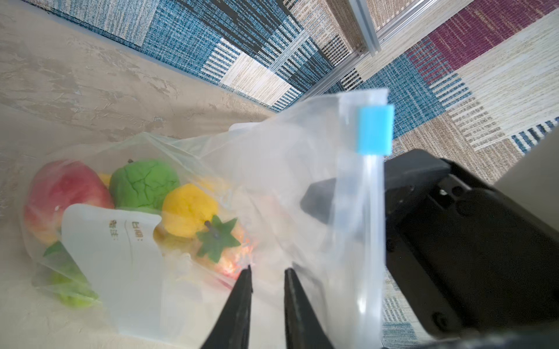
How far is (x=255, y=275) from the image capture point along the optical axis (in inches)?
9.35

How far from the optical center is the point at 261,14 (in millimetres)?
469

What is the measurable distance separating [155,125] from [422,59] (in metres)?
0.73

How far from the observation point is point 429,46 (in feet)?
1.86

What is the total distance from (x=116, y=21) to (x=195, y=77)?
182 millimetres

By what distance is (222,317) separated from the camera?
2.68 inches

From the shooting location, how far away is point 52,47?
0.29m

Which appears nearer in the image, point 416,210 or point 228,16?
point 416,210

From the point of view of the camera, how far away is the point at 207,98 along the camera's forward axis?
0.50 m

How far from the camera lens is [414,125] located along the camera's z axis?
0.58 metres

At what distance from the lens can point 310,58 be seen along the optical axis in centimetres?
64.5

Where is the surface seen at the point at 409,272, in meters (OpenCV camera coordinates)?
(0.085, 0.059, 0.117)

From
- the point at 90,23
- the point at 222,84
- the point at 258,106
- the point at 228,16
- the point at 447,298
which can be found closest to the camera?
the point at 447,298

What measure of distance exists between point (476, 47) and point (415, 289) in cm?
69.8

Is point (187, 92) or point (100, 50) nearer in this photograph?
point (100, 50)

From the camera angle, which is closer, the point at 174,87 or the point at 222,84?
the point at 174,87

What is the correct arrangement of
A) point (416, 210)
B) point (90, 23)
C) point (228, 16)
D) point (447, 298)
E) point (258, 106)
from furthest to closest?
point (258, 106)
point (228, 16)
point (90, 23)
point (416, 210)
point (447, 298)

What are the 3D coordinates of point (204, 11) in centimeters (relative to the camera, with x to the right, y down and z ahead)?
(-13.7, -31.6, 42.0)

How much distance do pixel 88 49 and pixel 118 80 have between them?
0.200 feet

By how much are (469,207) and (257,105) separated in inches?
25.51

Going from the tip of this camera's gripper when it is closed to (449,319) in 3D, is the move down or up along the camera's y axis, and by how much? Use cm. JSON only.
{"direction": "down", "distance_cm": 2.0}

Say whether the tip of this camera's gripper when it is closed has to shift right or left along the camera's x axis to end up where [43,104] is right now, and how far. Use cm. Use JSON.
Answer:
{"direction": "left", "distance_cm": 29.4}

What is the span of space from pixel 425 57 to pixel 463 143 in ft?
0.83

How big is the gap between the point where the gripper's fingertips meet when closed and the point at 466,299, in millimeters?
100

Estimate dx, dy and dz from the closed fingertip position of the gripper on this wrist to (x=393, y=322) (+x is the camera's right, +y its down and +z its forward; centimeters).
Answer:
(39.2, 39.9, 51.5)

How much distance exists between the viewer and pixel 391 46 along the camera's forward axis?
62.8 centimetres

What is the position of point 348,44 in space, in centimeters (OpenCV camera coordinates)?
(26.3, -38.3, 64.3)
